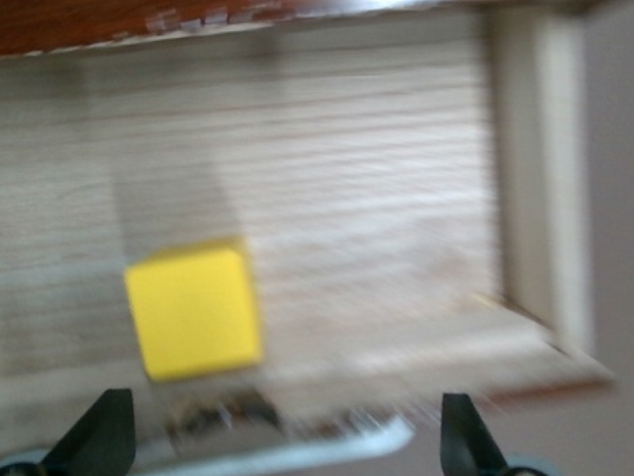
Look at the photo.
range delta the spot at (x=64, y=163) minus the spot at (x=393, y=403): 5.2 cm.
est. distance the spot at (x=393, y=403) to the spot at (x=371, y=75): 16.9 cm.
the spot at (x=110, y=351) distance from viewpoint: 29.3 cm.
